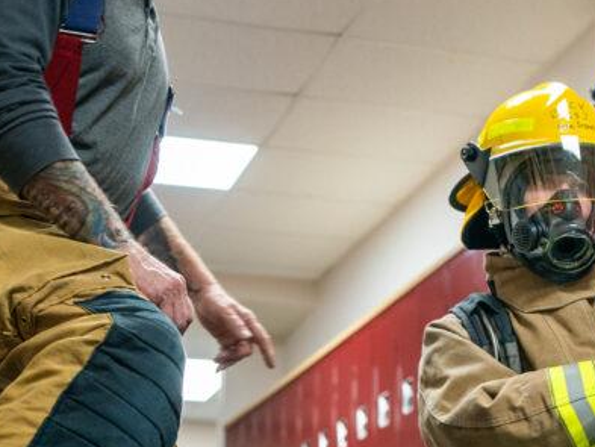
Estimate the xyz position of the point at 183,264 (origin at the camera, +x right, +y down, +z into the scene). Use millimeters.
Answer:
(-183, 67, 2192)

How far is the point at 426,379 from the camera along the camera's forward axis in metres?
2.18

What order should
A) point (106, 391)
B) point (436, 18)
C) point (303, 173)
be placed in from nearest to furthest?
point (106, 391) < point (436, 18) < point (303, 173)

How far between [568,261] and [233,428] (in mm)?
6959

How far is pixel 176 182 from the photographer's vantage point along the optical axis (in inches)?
293

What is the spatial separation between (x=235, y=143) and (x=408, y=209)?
121 cm

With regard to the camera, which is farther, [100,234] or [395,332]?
[395,332]

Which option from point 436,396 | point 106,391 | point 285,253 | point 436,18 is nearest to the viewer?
point 106,391

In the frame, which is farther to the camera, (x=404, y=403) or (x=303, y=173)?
(x=303, y=173)

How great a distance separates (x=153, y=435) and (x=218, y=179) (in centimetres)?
592

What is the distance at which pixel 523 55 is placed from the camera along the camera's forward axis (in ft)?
19.6

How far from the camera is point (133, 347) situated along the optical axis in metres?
1.49

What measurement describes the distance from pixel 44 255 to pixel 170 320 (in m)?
0.16

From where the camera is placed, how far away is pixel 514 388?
78.5 inches

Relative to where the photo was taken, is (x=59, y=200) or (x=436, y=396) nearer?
(x=59, y=200)

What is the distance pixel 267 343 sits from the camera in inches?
79.2

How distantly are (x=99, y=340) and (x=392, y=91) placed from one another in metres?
4.92

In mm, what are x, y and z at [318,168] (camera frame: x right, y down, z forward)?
(115, -288, 7251)

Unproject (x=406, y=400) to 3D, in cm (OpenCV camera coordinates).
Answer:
(48, 78, 591)

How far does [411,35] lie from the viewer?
5.78 meters

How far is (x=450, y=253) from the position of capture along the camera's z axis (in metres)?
5.60

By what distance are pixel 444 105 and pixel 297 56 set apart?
0.85m

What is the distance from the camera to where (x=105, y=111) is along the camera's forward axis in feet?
6.10
